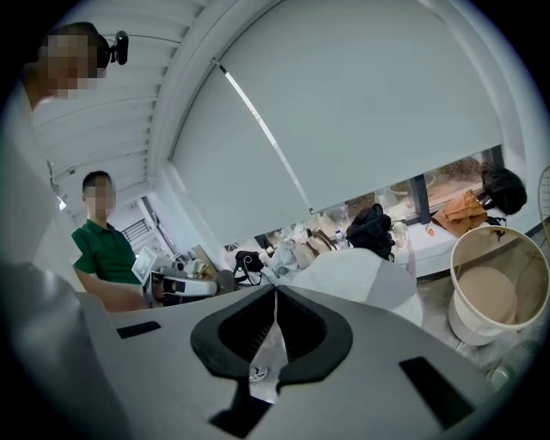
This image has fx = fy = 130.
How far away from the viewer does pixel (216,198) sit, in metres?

1.582 metres

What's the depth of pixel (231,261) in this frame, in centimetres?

176.3 centimetres

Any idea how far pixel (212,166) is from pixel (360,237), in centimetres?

161.1 centimetres

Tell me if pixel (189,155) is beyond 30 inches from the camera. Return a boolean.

true

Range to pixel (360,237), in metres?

0.791 metres

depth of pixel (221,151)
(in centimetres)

119.6 centimetres

